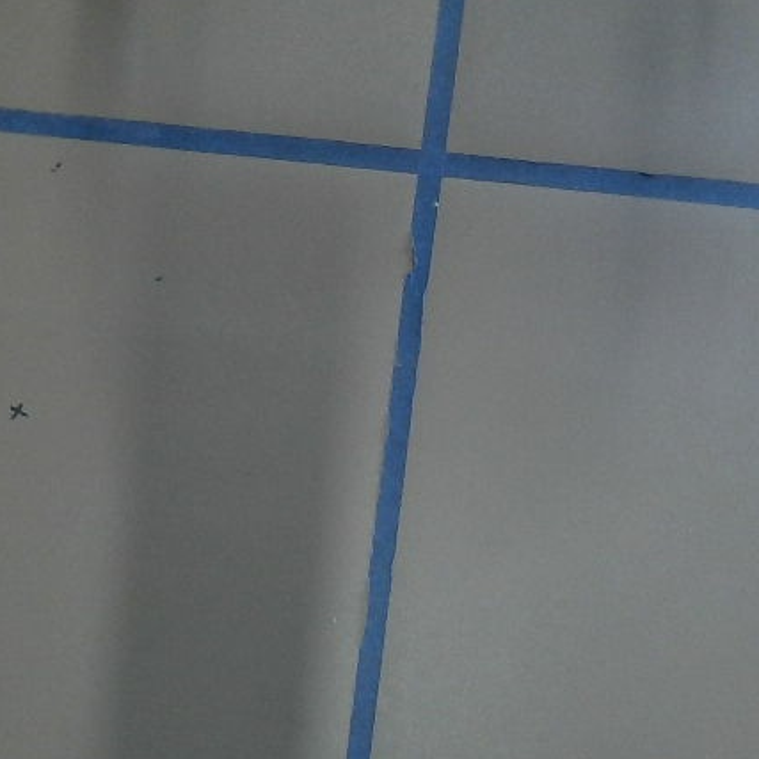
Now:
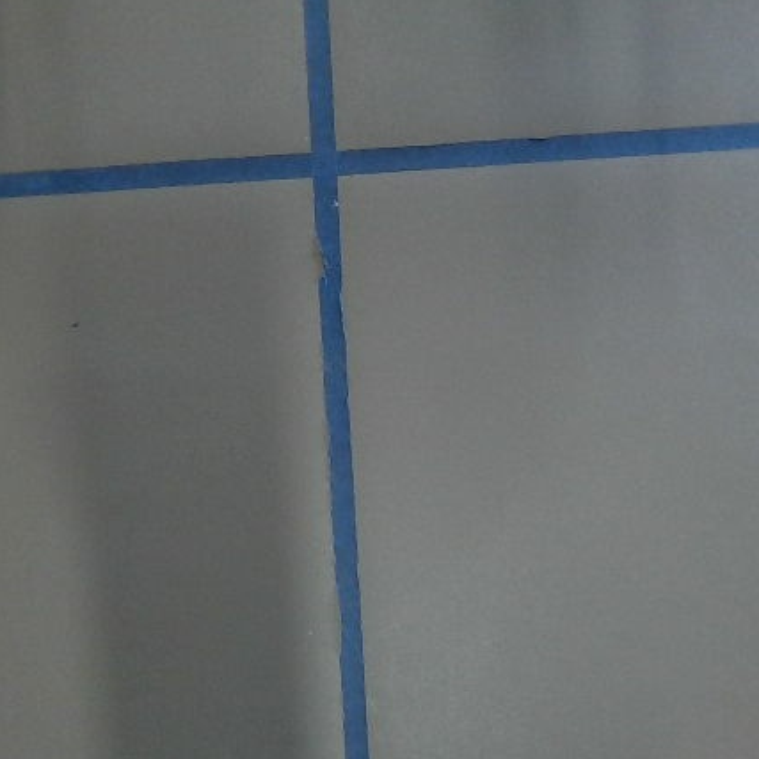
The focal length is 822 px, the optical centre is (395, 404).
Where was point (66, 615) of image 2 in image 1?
[100, 561]
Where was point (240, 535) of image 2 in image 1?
[284, 513]
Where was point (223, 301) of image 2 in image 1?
[307, 280]
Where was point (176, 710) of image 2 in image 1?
[191, 672]
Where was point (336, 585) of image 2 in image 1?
[369, 578]
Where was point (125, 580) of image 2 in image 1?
[163, 536]
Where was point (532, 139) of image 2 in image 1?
[641, 173]
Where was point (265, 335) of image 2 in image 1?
[343, 321]
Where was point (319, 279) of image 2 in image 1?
[405, 276]
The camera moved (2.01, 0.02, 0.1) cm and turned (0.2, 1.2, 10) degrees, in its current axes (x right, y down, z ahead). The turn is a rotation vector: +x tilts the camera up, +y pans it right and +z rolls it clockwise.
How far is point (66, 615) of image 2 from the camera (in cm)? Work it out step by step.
Same point in image 1: (100, 561)
Lens distortion: small
Without the rotation = (100, 561) rotated by (-0.2, -1.2, -10) degrees = (113, 616)
Parallax in x = 113 - 66 = 47 px
Pixels from centre = 113 - 395 = -282 px
Depth = (focal length * move right - pixels from centre * move ahead) / parallax = (822 * 2.01 - (-282) * 0.1) / 47 = (1652.22 - (-28.2)) / 47 = 1680.42 / 47 = 35.8 cm
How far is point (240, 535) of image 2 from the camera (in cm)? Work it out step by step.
Same point in image 1: (284, 513)
Lens distortion: small
Without the rotation = (284, 513) rotated by (-0.2, -1.2, -10) degrees = (287, 535)
Parallax in x = 287 - 240 = 47 px
Pixels from centre = 287 - 395 = -108 px
Depth = (focal length * move right - pixels from centre * move ahead) / parallax = (822 * 2.01 - (-108) * 0.1) / 47 = (1652.22 - (-10.8)) / 47 = 1663.02 / 47 = 35.4 cm
